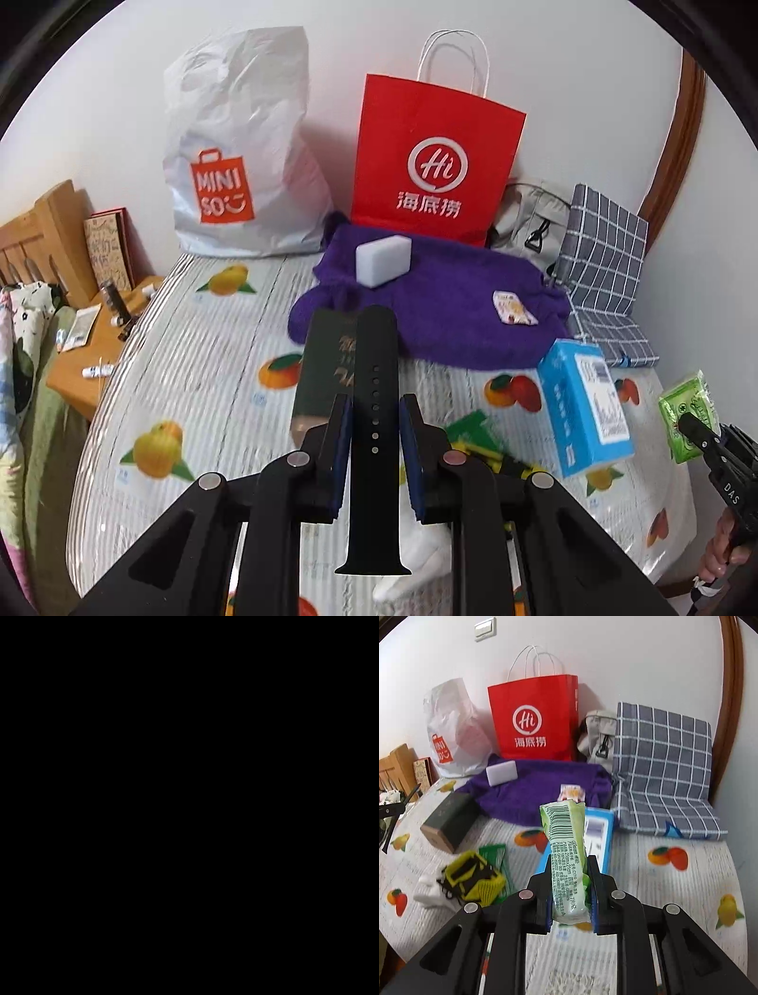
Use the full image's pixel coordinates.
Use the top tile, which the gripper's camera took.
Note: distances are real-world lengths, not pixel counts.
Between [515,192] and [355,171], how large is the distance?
26.5 centimetres

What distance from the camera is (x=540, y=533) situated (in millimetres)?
46

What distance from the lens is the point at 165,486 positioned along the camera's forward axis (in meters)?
0.18

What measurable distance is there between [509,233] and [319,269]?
33.0cm

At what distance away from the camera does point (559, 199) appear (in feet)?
1.25

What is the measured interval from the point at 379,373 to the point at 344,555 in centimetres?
17.3

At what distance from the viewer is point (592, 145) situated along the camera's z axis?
0.38 metres

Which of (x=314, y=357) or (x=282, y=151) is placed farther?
(x=282, y=151)

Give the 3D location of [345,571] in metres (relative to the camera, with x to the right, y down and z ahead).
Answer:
(-0.010, 0.083, 0.074)

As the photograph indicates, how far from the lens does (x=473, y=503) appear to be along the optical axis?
5.7 cm

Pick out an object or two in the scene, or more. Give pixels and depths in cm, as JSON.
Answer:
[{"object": "purple fluffy cloth", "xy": [440, 303], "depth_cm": 38.9}, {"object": "black watch strap", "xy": [373, 379], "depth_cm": 12.7}, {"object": "white MINISO bag", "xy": [236, 157], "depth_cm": 25.6}, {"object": "small sachet", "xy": [513, 308], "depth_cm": 39.7}, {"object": "white sponge block", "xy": [383, 260], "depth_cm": 36.1}, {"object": "blue box", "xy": [585, 403], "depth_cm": 24.4}]

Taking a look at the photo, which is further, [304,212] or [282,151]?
[304,212]

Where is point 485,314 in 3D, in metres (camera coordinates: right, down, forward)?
(0.155, -0.021, 0.387)

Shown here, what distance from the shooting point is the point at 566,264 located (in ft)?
1.26

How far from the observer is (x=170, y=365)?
26.7 cm

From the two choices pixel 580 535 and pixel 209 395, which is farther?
pixel 209 395

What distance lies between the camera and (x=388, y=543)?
0.263 ft

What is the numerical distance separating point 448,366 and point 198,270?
1.222 feet
